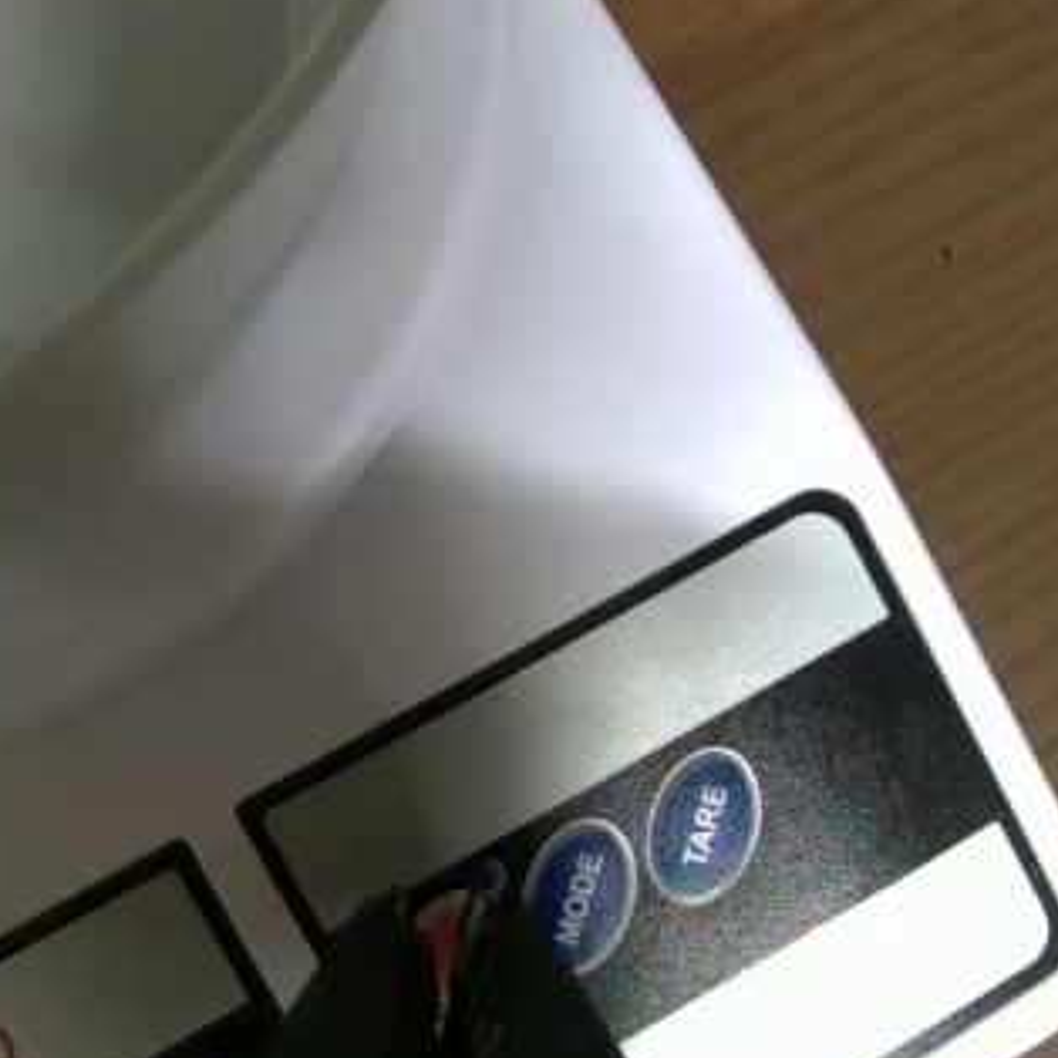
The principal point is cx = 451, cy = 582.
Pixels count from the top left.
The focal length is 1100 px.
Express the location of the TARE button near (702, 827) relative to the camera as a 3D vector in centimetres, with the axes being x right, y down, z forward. (2.4, 2.5, 10.8)
